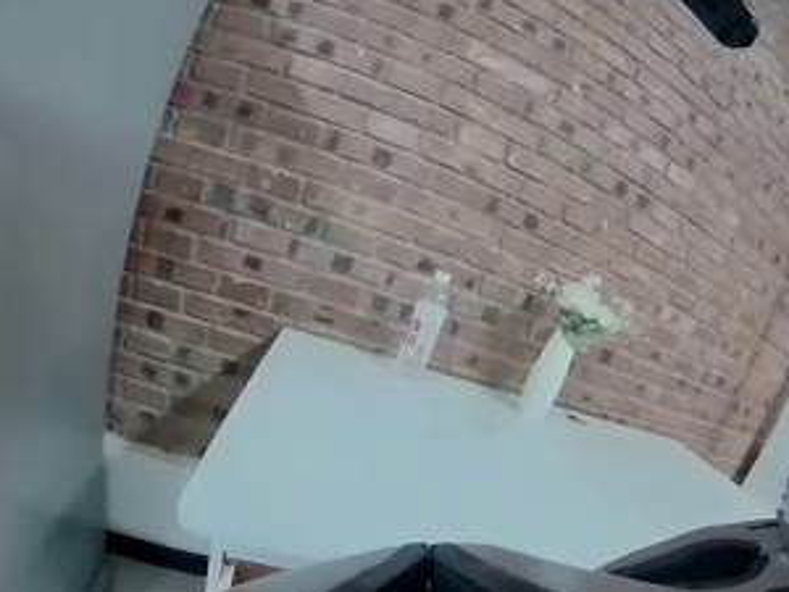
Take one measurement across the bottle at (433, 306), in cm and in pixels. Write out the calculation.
Actual size: about 19.7 cm
Edge pixels: (408, 368), (447, 273)
Apparent size = sqrt((447 - 408)^2 + (368 - 273)^2) = 103 px
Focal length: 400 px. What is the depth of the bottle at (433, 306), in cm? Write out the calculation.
Depth = focal length * actual size / apparent size = 400 * 19.7 / 103 = 76.5 cm
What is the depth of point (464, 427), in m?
0.670
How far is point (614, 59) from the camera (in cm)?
76.5
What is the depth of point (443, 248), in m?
0.832
